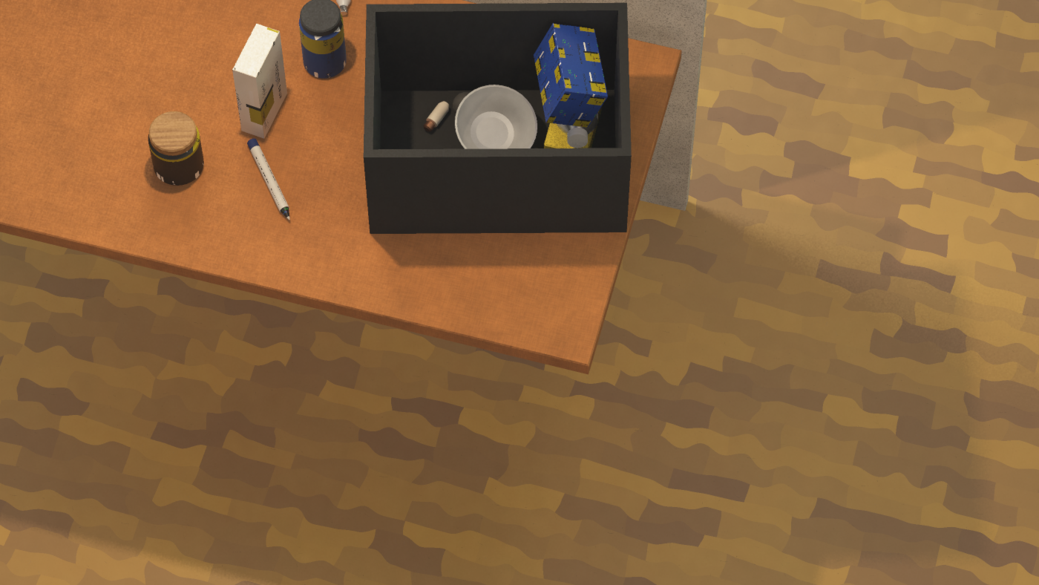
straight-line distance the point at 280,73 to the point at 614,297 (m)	0.9
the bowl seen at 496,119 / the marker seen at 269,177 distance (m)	0.4
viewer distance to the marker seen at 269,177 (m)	4.7
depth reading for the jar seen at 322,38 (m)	4.7
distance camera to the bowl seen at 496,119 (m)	4.7
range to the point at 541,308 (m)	4.6
